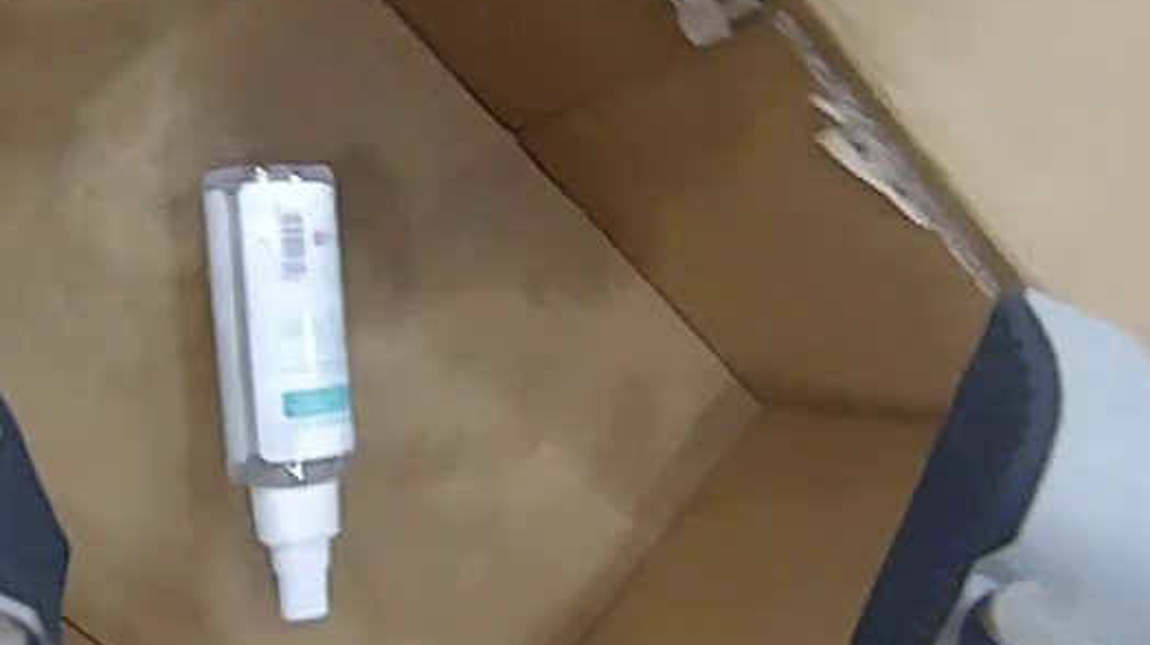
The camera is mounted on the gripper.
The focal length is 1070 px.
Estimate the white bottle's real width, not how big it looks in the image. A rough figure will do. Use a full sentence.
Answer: Side to side, the width of the white bottle is about 36 mm.
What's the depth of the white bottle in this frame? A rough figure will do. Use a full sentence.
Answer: The white bottle sits 302 mm from the camera.
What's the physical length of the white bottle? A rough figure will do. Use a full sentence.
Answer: The object referred to as the white bottle is roughly 138 mm long.
